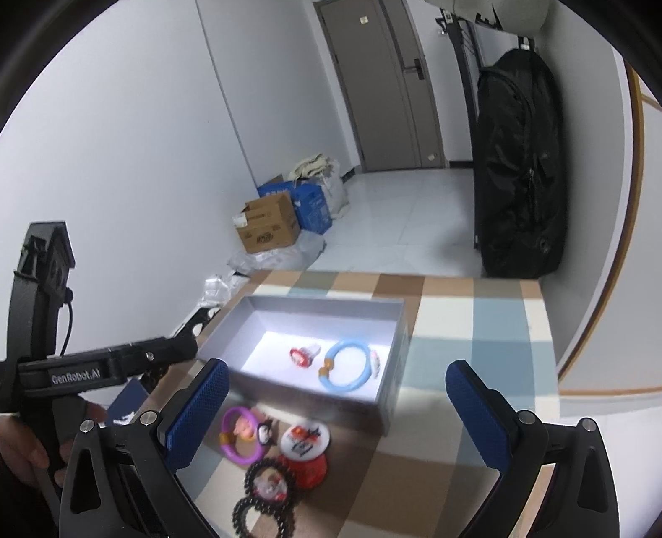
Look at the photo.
How far into the scene is the grey open box seen at (387,406), counting from the camera? (Unit: inches) Reply in plain English.

It's 6.3 inches away.

30 inches: is the surface at (361,212) farther than that from the camera? (Y/N)

Y

Could you work out the distance between the checked table seen at (479,331) and the round red-and-white badge seen at (303,442)? (Unit: inches) Reply in plain English.

I'd say 7.7 inches.

Which is nearest the camera out of the surface at (391,149) and the round red-and-white badge seen at (303,442)? Reply in plain English.

The round red-and-white badge seen at (303,442) is nearer.

So how far away from us is the black bag seen at (521,171) in this picture? (Unit: inches) Reply in plain English.

About 11.5 inches from the camera.

Check whether the distance from the camera to the small red charm seen at (301,357) exceeds 5 inches. (Y/N)

Y

I need to know which of the checked table seen at (479,331) and the surface at (532,270) is farther from the camera. Reply in plain English.

The surface at (532,270) is the farther one.

